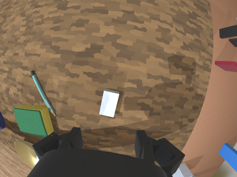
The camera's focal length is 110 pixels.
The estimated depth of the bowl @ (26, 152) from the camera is 240 mm.
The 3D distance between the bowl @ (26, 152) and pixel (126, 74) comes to 468 mm.
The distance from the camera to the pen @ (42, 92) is 203 mm.
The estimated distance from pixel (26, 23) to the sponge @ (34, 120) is 263 mm.
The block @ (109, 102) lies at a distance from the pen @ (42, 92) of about 165 mm.
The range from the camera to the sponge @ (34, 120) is 185 mm.
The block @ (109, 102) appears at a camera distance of 199 mm.
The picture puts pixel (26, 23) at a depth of 170 mm.
